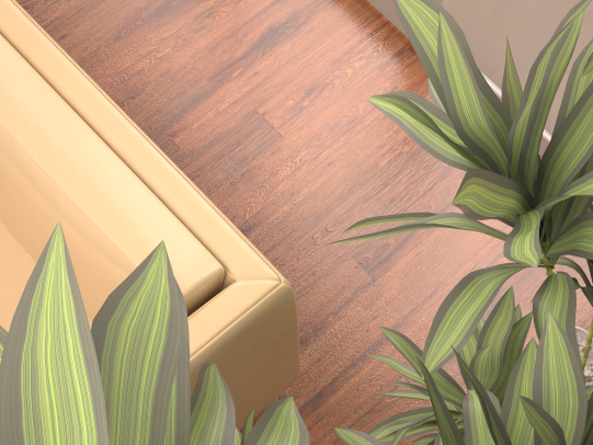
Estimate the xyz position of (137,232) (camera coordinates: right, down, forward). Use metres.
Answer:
(-0.29, 0.02, 1.79)

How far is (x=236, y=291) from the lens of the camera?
70.0 inches

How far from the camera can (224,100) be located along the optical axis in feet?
9.51

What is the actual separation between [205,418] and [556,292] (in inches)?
25.5

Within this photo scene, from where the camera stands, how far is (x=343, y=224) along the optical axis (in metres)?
2.72

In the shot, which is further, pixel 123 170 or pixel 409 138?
pixel 409 138

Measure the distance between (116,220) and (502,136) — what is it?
2.57ft

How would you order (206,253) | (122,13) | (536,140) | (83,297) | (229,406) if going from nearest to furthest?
1. (229,406)
2. (536,140)
3. (206,253)
4. (83,297)
5. (122,13)

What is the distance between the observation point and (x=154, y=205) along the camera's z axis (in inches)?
72.1

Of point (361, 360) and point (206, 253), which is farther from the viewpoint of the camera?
point (361, 360)

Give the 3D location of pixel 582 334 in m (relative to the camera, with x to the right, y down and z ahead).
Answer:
(0.69, 0.27, 2.27)

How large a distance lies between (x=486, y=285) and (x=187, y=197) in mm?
700

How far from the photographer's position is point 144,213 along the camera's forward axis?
5.95 ft

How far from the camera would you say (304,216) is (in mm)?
2730

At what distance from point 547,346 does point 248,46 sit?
199 centimetres

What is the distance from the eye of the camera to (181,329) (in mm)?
678

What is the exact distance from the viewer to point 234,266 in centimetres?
180

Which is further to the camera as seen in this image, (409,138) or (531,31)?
(409,138)

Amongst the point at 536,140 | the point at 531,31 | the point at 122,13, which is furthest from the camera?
the point at 122,13

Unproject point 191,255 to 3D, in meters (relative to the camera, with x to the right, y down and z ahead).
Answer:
(-0.19, 0.06, 1.78)

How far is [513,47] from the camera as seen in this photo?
8.43 feet

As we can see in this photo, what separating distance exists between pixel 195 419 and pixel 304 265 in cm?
175

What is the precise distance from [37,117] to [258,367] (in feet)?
2.12
